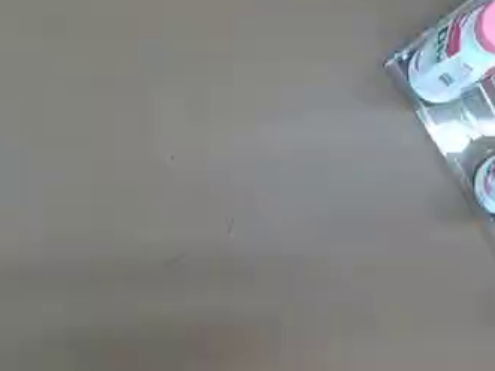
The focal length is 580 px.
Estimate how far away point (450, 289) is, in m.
0.634
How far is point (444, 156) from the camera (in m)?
0.620
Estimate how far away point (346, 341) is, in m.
0.644
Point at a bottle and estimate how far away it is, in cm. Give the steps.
Pixel: (474, 44)
Opposite edges: (453, 19), (488, 75)
Size in the image = sqrt((488 - 453)^2 + (75 - 19)^2) = 66 px
Physical size ≈ 5.4 cm
Depth = focal length * physical size / size in the image = 580 * 5.4 / 66 = 47.5 cm
